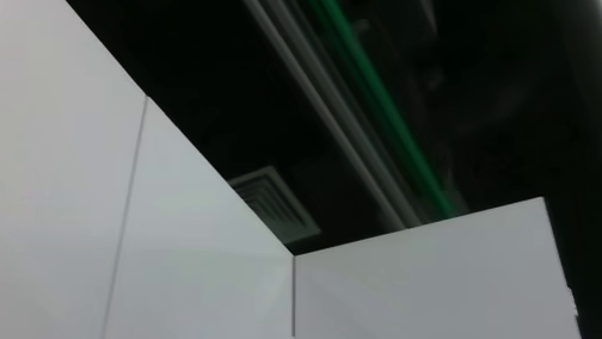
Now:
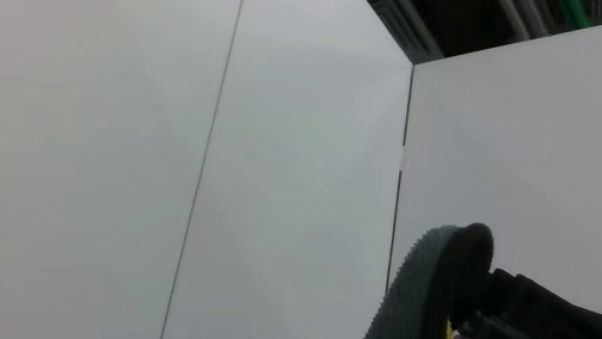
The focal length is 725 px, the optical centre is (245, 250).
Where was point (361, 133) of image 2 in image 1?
[251, 328]
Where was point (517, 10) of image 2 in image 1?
[380, 189]
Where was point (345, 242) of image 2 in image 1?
out of view
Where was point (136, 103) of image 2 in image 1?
[19, 330]
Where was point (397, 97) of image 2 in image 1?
[282, 288]
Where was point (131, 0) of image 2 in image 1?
[15, 227]
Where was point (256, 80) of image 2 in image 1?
[144, 289]
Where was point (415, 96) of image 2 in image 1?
[299, 286]
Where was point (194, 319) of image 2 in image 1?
out of view
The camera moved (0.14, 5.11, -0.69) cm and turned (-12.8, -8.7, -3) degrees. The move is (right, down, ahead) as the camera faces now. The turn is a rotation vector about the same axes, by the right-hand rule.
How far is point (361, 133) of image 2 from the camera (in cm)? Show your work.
In image 1: (251, 328)
Lens distortion: small
Corrected for the turn = (251, 328) rotated by (12.8, 8.7, 3) degrees = (363, 168)
Parallax in y = 168 − 133 = 35 px
Pixels from centre = 168 − 250 = -82 px
Depth = (focal length × move down − pixels from centre × move ahead) ÷ parallax = (725 × 5.11 − (-82) × (-0.69)) ÷ 35 = (3704.75 − 56.58) ÷ 35 = 3648.17 ÷ 35 = 104.2 cm
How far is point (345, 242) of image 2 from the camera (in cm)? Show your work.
In image 1: out of view, so can't triangulate
Depth by eye ≈ 96.3 cm
